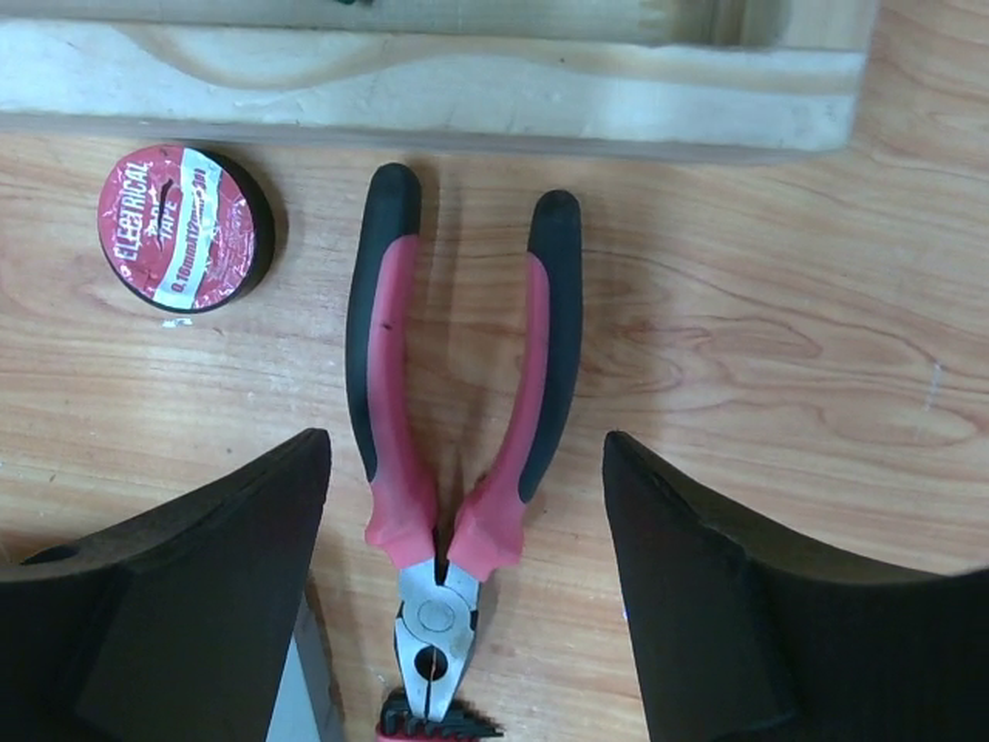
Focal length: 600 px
the pliers from gripper fingertips	50 millimetres
